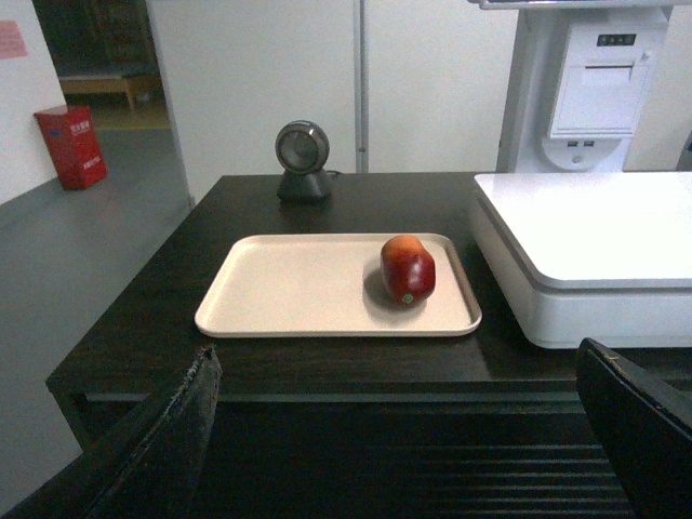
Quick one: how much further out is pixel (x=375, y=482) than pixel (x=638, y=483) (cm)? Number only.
34.3
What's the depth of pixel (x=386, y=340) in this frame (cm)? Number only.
43.7
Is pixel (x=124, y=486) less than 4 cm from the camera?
No
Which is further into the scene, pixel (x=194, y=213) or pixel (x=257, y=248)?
pixel (x=194, y=213)
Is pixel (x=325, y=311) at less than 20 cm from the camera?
No
